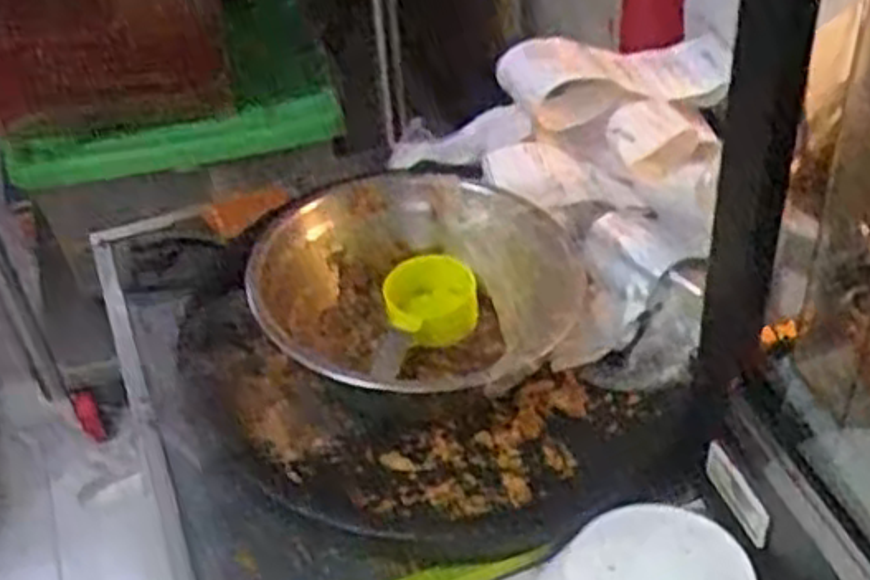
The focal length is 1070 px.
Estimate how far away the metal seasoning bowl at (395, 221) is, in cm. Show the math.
Edges: (245, 281), (586, 281)
Actual size ≈ 23.4 cm
Size in the image = 586 − 245 = 341 px
Distance = focal length × actual size / size in the image = 1070 × 23.4 / 341 = 73.4 cm
